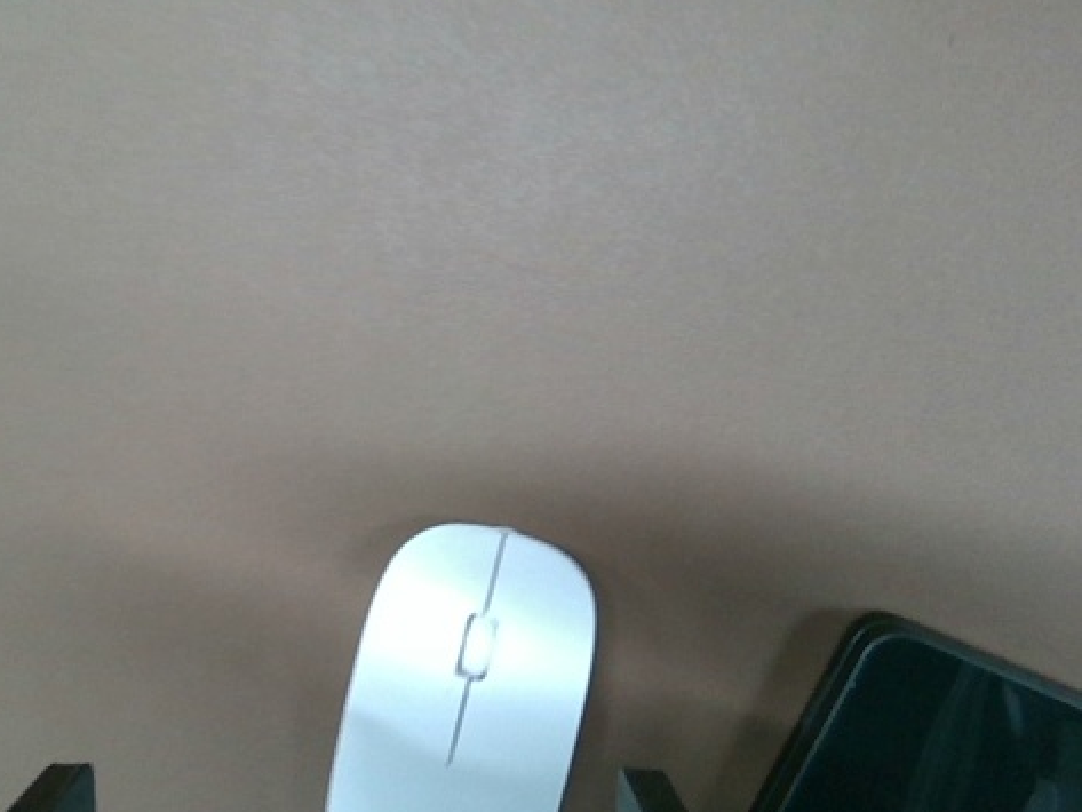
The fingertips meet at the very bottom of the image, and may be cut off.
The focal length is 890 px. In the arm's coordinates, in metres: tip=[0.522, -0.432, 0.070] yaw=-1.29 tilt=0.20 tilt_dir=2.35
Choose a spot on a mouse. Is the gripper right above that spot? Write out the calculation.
Mouse: pixel (460, 723)
Where the gripper would land: (415, 657)
Error right in the image ~ 0.011 m
Error up in the image ~ -0.017 m
Image right, in the arm's axes = (cos(yaw), sin(yaw)) = (cos(-1.29), sin(-1.29)) = (0.277, -0.961)
Image up, in the arm's axes = (-sin(yaw), cos(yaw)) = (0.961, 0.277)
Move = error right * image right + error up * image up = 0.011 * (0.277, -0.961) + (-0.017) * (0.961, 0.277) = (-0.013, -0.015) m
Target = tip + move = (0.522, -0.432) + (-0.013, -0.015) = (0.509, -0.447) m
Distance to move = sqrt((-0.013)**2 + (-0.015)**2) = 0.01985 m
Lined up (within 0.02 m)? 0.01985 < 0.02, so yes
